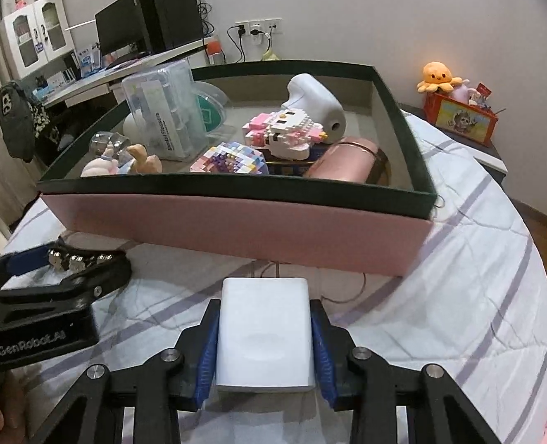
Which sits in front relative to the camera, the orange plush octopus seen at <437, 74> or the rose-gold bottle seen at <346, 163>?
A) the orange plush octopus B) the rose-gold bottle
B
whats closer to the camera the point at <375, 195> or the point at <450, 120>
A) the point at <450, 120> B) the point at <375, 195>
B
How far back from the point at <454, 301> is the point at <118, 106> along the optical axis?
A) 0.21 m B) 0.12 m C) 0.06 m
B
